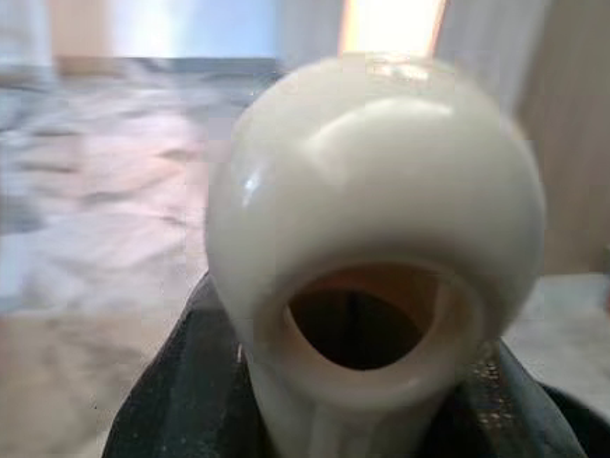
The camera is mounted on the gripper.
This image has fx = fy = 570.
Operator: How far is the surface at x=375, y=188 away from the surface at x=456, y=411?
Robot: Around 27 mm, point to point.
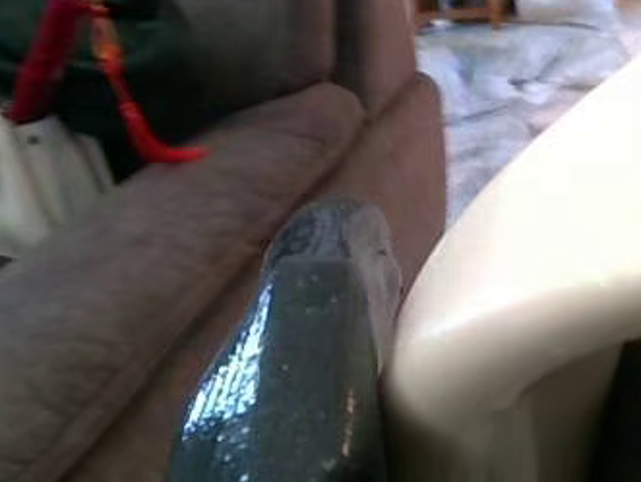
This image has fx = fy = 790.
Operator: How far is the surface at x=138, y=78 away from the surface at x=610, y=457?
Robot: Around 811 mm, point to point.
